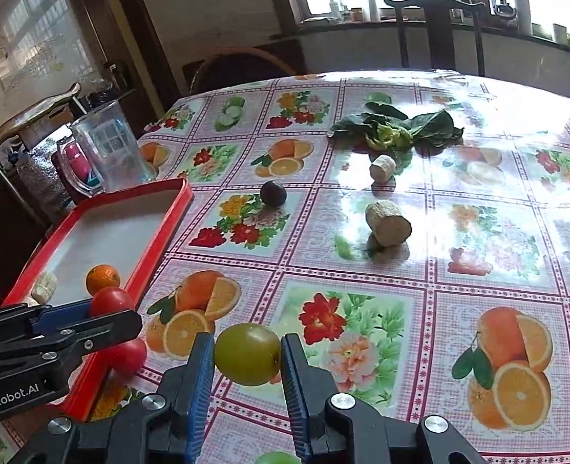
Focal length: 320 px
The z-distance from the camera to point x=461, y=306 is 19.9 cm.
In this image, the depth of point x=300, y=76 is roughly 53.1 cm.
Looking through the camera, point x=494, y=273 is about 21.2 cm away.
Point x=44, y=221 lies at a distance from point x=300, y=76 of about 73.8 cm.
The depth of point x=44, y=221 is 67.6 cm.
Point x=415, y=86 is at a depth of 44.5 cm.
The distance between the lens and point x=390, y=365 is 17.9 cm.
